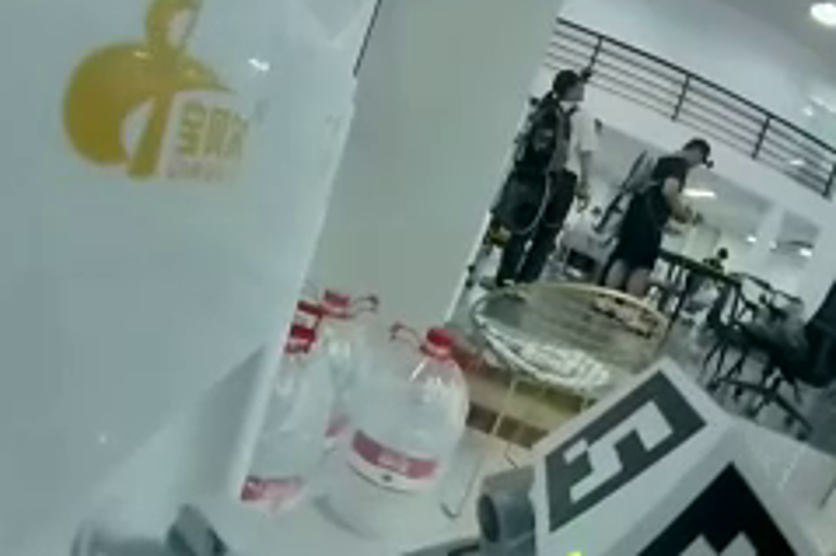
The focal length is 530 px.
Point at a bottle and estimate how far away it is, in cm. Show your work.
Pixel: (407, 428)
Opposite edges: (361, 532), (446, 333)
Size in the image = √((446 - 361)² + (532 - 333)²) = 216 px
True size ≈ 50.4 cm
Depth = focal length · true size / size in the image = 530 · 50.4 / 216 = 123.7 cm
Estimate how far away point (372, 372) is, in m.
1.210
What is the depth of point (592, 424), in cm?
16.4
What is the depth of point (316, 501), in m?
1.222
